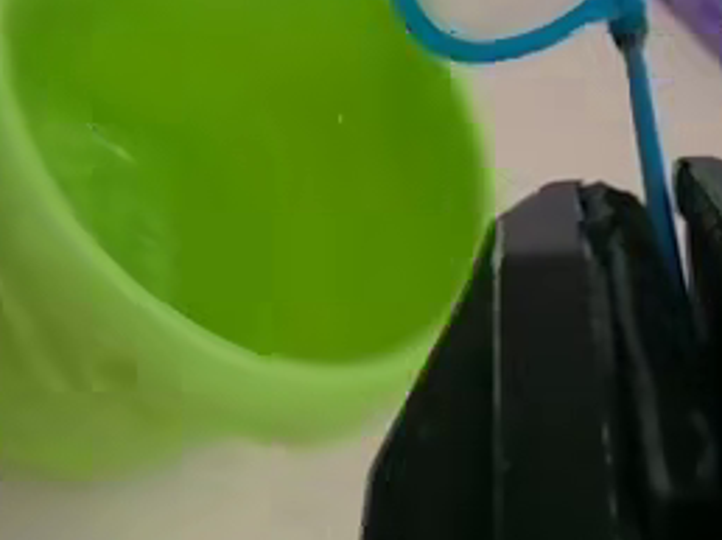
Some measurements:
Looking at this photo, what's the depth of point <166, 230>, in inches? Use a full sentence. The range from the camera to point <166, 230> is 10.0 inches.
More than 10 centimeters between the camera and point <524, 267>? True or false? False.
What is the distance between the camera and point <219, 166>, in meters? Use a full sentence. Point <219, 166> has a depth from the camera of 0.253 meters.
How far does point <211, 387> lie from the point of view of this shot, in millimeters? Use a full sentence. The distance between the lens and point <211, 387> is 170 millimeters.
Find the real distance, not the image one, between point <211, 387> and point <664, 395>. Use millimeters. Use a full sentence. Measured in 3D, the distance from point <211, 387> to point <664, 395> is 112 millimeters.
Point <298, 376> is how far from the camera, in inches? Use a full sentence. The distance between the lens and point <298, 376> is 7.0 inches.
